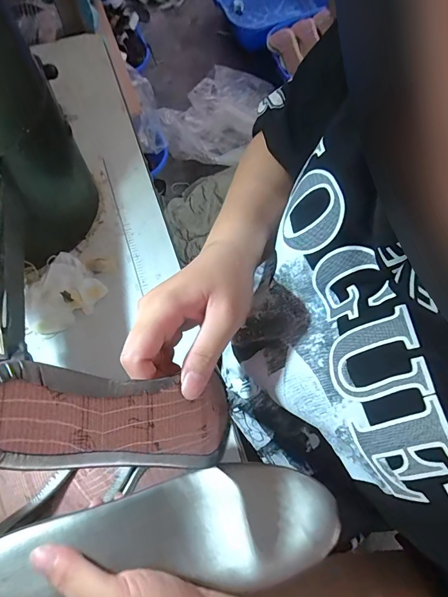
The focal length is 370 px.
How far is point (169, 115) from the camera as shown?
1.548 metres

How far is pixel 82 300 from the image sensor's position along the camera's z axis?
0.504 m

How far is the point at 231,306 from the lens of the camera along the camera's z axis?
254 millimetres

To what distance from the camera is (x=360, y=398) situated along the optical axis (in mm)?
223

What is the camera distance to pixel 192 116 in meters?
1.570

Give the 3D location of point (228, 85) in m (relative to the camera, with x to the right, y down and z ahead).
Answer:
(0.015, -0.865, 1.594)

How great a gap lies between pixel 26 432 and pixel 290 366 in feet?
0.575

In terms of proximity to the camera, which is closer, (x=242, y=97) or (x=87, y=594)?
(x=87, y=594)

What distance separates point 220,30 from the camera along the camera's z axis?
1.747 m

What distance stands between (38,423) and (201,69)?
1831 mm

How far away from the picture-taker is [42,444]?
176mm

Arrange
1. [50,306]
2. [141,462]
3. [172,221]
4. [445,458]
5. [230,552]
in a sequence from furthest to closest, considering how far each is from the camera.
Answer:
1. [172,221]
2. [50,306]
3. [230,552]
4. [141,462]
5. [445,458]

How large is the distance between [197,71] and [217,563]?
1.839m

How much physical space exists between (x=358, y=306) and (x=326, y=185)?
0.084 metres

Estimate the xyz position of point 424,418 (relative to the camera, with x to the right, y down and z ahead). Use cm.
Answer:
(10.3, 6.3, 19.3)

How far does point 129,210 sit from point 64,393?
0.438m

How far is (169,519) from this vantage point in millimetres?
253

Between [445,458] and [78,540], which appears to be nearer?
[445,458]

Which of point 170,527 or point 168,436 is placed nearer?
point 168,436

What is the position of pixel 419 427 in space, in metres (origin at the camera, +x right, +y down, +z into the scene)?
(0.101, 0.068, 0.195)

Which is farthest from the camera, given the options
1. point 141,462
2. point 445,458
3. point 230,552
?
point 230,552

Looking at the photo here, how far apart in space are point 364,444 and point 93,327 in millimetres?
392

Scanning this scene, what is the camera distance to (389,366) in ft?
0.710
